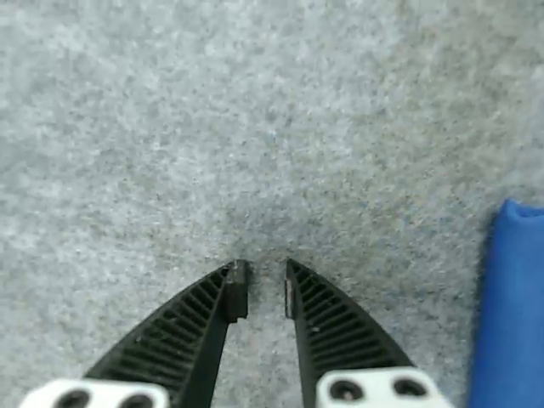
From the camera's viewpoint, the farther of point (473, 39) and point (474, 348) is point (474, 348).
Point (76, 76) lies at roughly 0.108 m from the camera.
The scene depth at point (286, 125) is 0.111 m.
The depth of point (523, 218) is 0.107 m.
Point (286, 125) and point (473, 39) are 0.055 m apart.
Seen from the camera, point (46, 105) lies at a depth of 0.111 m.
